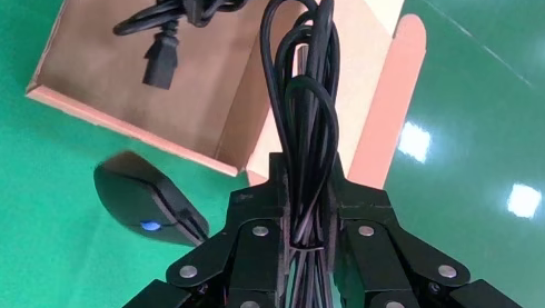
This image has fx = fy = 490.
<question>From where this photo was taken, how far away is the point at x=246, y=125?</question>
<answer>44.2 cm</answer>
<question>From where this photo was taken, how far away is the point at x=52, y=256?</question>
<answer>38.7 cm</answer>
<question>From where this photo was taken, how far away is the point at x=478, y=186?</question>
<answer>67.4 cm</answer>
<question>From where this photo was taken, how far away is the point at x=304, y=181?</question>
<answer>14.1 cm</answer>
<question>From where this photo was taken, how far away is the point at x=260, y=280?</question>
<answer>9.6 cm</answer>
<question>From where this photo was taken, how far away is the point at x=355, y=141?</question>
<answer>54.4 cm</answer>
